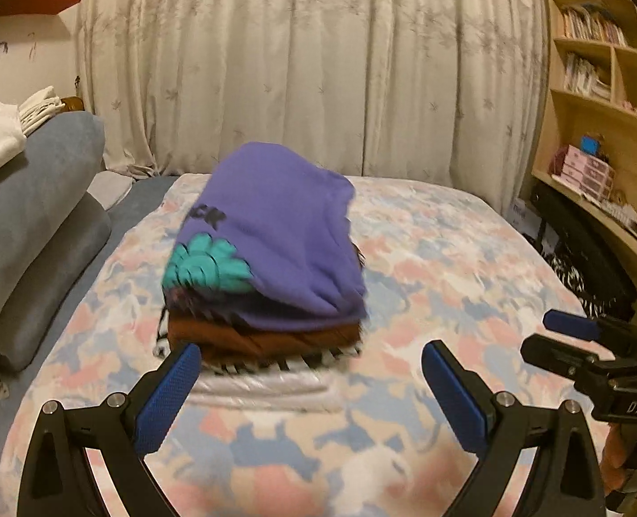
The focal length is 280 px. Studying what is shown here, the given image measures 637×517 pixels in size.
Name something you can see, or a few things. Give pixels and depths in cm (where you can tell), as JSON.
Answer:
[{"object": "bookshelf", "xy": [609, 113]}, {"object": "purple garment", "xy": [284, 229]}, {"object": "curtain", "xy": [310, 69], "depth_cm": 112.2}, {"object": "brown garment", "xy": [275, 338]}]

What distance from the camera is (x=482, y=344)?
0.565 m

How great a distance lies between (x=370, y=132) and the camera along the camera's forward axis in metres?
1.323

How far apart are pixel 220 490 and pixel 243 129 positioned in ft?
4.698

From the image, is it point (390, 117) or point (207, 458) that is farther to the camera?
point (390, 117)

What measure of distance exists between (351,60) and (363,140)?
1.443ft

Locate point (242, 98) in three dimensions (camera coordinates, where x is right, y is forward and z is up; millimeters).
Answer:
(-379, 1182, 809)

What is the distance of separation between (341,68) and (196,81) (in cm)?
74.2

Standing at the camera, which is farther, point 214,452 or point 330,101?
point 330,101

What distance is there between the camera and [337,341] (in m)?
0.349

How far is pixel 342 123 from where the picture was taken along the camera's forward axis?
1.278 metres

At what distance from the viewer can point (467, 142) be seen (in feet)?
4.276

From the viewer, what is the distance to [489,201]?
1.373 m

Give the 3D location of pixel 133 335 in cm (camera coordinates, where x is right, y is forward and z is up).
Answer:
(-38.8, 47.0, -16.0)

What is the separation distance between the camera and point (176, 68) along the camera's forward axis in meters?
1.056

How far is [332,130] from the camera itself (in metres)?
1.294

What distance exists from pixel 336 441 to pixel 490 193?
5.011ft
